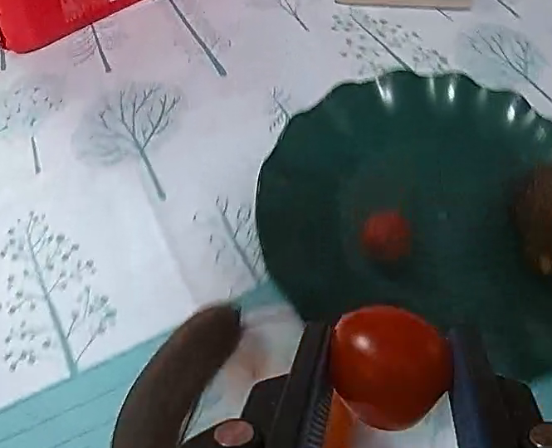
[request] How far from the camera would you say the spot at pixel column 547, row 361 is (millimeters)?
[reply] About 247 millimeters.
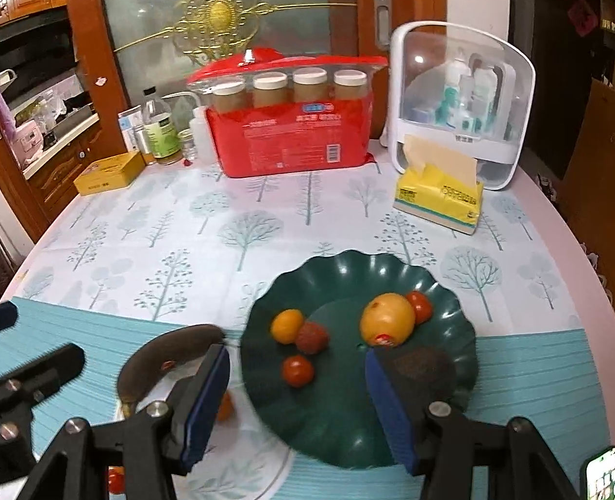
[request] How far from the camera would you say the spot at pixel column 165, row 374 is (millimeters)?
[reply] About 278 millimeters.
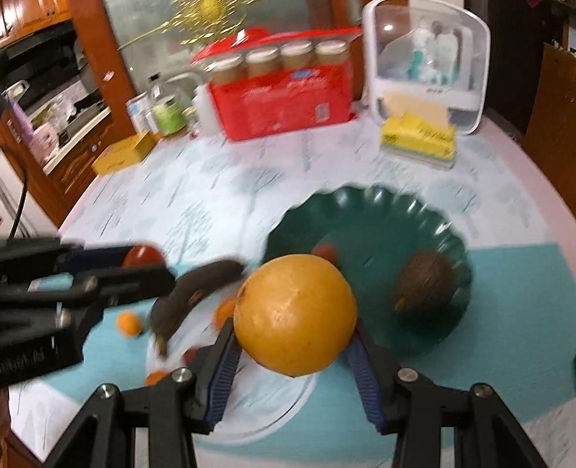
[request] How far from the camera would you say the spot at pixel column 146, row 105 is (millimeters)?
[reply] About 644 millimeters.
